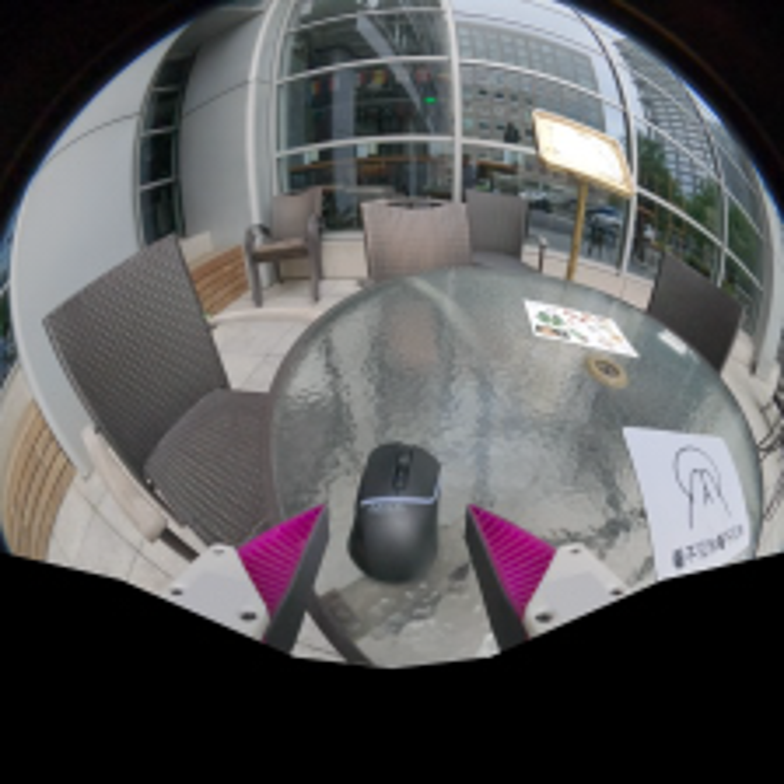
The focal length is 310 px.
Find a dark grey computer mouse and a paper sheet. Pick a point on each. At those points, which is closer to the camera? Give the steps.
Dark grey computer mouse: at (397, 512), depth ≈ 19.3 cm
Paper sheet: at (579, 323), depth ≈ 49.1 cm
Comparison: 19.3 < 49.1
Answer: dark grey computer mouse
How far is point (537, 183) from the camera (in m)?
2.11
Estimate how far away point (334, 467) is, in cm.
26.9
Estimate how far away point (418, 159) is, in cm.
220.1
